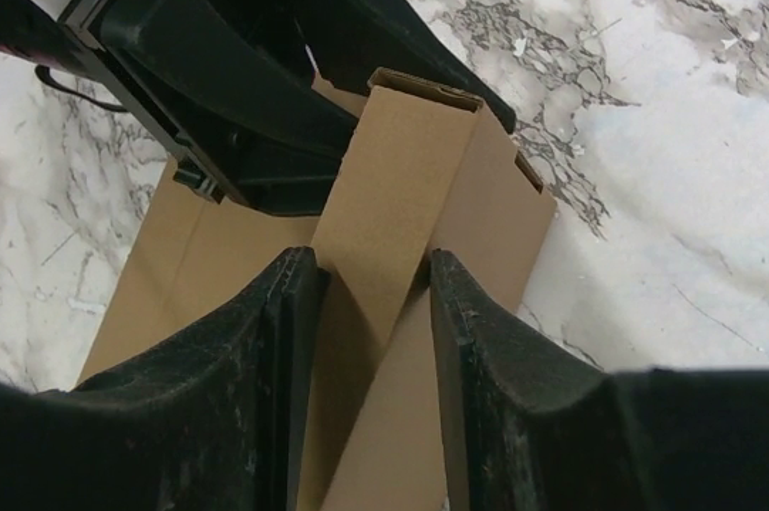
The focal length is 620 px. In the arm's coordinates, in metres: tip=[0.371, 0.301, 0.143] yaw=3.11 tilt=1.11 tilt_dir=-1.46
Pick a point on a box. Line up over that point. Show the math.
Box: at (438, 188)
Where the gripper would land: (373, 262)
Error right in the image ~ 0.017 m
Error up in the image ~ 0.017 m
Image right, in the arm's axes = (cos(yaw), sin(yaw)) = (cos(3.11), sin(3.11)) = (-1.000, 0.032)
Image up, in the arm's axes = (-sin(yaw), cos(yaw)) = (-0.032, -1.000)
Move = error right * image right + error up * image up = 0.017 * (-1.000, 0.032) + 0.017 * (-0.032, -1.000) = (-0.018, -0.016) m
Target = tip + move = (0.371, 0.301) + (-0.018, -0.016) = (0.353, 0.285) m
Length of the move = sqrt((-0.018)**2 + (-0.016)**2) = 0.024 m
Already lined up (within 0.02 m)? 0.024 >= 0.02, so no
